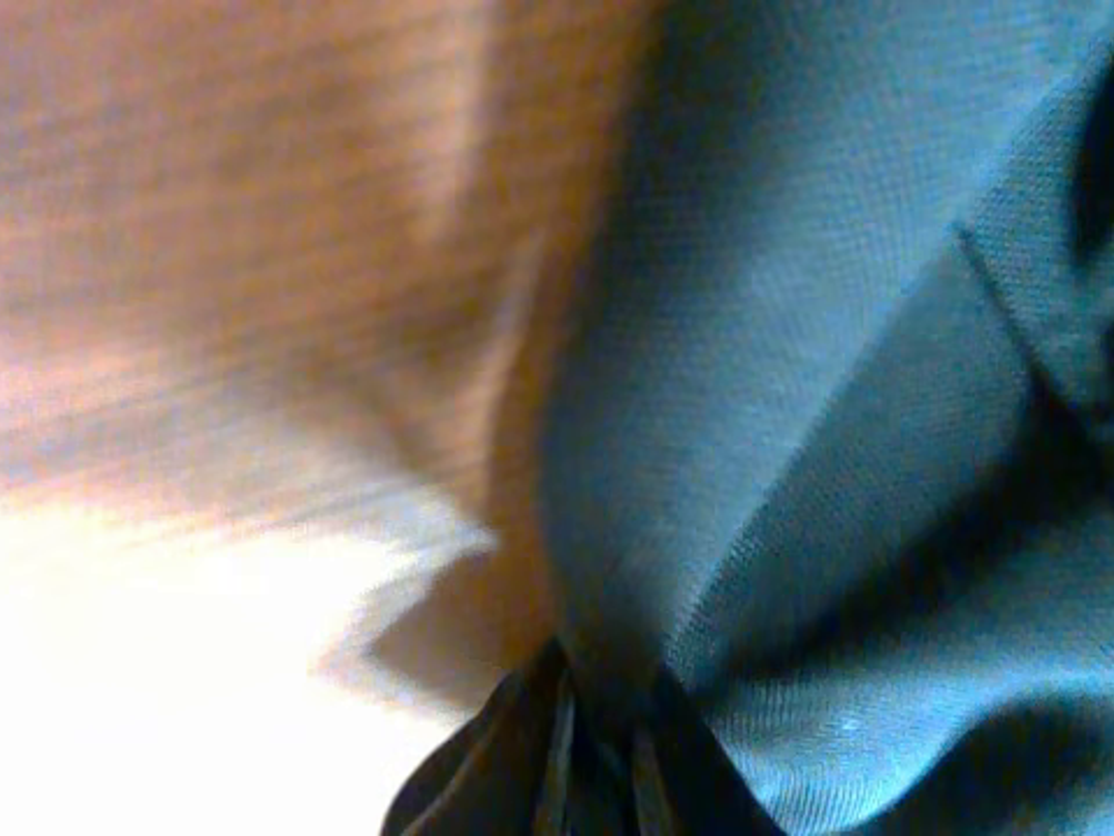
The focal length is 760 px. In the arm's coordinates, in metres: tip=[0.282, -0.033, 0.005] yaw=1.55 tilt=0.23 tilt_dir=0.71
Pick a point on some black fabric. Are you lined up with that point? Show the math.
Black fabric: pixel (945, 440)
Where the gripper would land: (583, 589)
Offset right in the picture ≈ 0.049 m
Offset up in the picture ≈ 0.024 m
Picture right, in the arm's axes = (cos(yaw), sin(yaw)) = (cos(1.55), sin(1.55)) = (0.021, 1.000)
Picture up, in the arm's axes = (-sin(yaw), cos(yaw)) = (-1.000, 0.021)
Move = offset right * picture right + offset up * picture up = 0.049 * (0.021, 1.000) + 0.024 * (-1.000, 0.021) = (-0.023, 0.050) m
Goal = tip + move = (0.282, -0.033) + (-0.023, 0.050) = (0.259, 0.017) m
Distance to move = sqrt((-0.023)^2 + 0.050^2) = 0.055 m
Lined up (within 0.02 m)? 0.055 >= 0.02, so no
